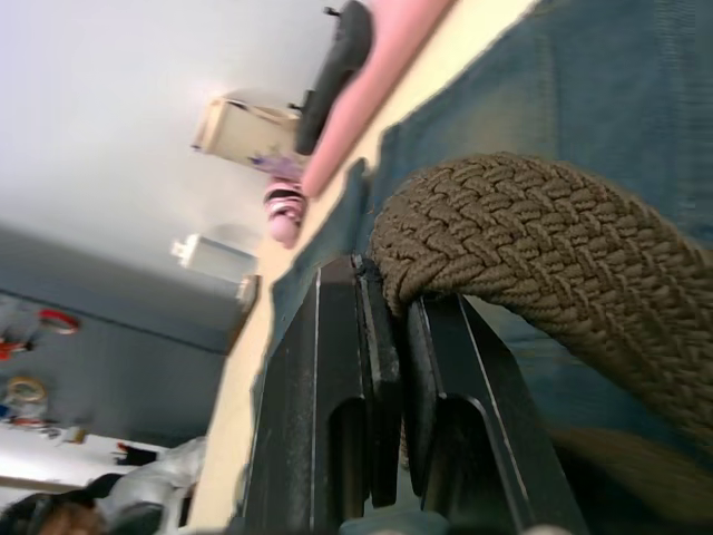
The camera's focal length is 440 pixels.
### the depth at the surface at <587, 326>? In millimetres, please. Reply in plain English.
Maybe 72 millimeters.

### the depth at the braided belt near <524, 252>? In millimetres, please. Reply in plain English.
Maybe 70 millimeters.

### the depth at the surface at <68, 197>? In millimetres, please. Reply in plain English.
Maybe 884 millimeters.

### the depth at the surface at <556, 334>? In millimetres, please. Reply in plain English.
Maybe 74 millimeters.

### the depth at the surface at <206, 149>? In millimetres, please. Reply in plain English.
Maybe 762 millimeters.

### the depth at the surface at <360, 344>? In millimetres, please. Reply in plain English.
Maybe 63 millimeters.

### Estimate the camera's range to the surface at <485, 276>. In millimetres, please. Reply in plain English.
Depth: 69 millimeters.

